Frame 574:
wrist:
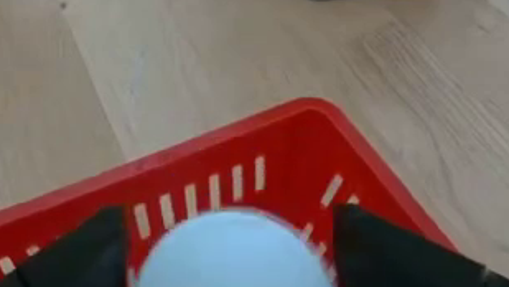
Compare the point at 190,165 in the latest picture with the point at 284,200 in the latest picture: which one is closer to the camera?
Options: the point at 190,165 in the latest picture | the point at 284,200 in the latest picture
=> the point at 190,165 in the latest picture
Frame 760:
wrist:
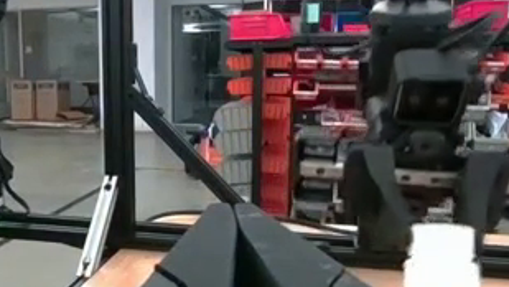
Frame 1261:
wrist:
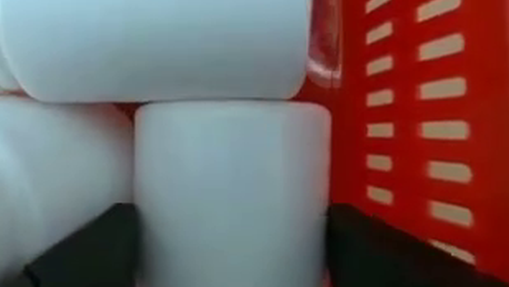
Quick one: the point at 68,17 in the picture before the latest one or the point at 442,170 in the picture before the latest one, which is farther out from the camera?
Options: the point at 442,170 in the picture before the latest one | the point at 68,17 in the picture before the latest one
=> the point at 68,17 in the picture before the latest one
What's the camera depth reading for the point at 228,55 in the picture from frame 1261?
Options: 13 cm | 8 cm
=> 8 cm
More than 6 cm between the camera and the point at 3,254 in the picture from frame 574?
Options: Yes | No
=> Yes
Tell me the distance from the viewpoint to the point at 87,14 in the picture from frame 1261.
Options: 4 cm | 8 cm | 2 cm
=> 8 cm
